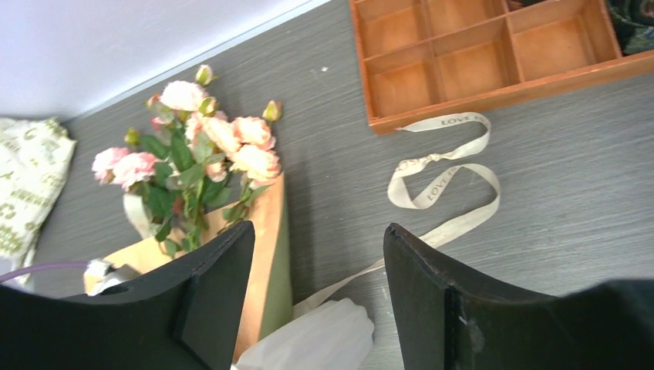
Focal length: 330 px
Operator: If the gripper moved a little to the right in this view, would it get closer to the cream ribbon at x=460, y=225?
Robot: yes
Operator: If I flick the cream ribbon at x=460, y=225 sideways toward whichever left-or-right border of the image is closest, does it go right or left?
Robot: right
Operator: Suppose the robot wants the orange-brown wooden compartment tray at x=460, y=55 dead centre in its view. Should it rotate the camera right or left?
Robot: right
